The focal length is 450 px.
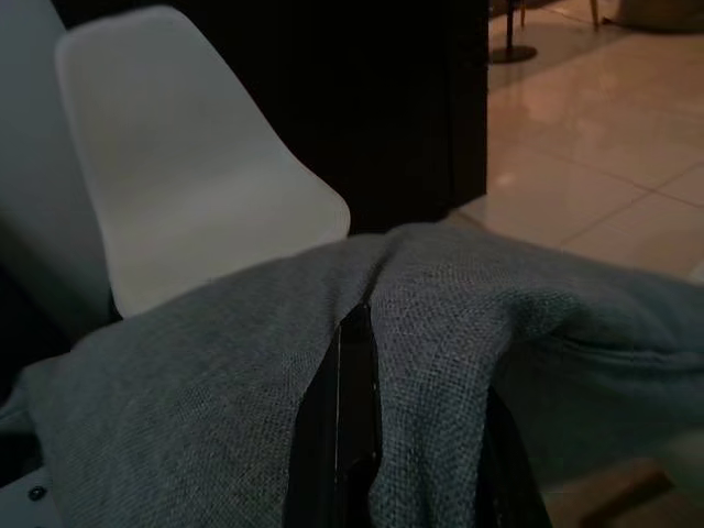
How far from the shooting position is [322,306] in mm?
118

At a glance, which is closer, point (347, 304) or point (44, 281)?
point (347, 304)

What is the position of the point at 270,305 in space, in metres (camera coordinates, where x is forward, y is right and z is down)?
(0.127, -0.024, 0.013)

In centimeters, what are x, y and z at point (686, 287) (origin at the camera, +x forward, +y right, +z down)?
(15.7, 11.8, 0.9)

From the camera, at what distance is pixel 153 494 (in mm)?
90

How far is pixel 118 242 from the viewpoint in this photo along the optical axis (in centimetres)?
81.9

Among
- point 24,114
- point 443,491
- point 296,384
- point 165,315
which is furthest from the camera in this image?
point 24,114

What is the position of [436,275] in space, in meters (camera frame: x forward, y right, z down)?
(0.091, 0.017, 0.003)

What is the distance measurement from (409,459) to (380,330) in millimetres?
25

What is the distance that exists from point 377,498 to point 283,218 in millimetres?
783

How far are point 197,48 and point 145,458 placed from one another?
3.075 ft

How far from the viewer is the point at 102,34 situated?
0.809 m

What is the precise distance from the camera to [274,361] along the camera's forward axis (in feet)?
0.351

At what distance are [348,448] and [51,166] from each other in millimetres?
999

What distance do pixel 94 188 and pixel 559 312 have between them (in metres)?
0.926

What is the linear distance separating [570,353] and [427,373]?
5.4 centimetres

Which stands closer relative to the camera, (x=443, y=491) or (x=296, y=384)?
(x=443, y=491)

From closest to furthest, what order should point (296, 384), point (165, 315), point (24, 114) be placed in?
point (296, 384)
point (165, 315)
point (24, 114)

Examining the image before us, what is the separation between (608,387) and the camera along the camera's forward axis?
0.112 meters

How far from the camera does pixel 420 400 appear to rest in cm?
6.9

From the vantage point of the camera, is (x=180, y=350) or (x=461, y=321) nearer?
(x=461, y=321)

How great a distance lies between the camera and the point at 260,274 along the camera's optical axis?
146 mm

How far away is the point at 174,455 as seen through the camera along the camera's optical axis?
94 millimetres
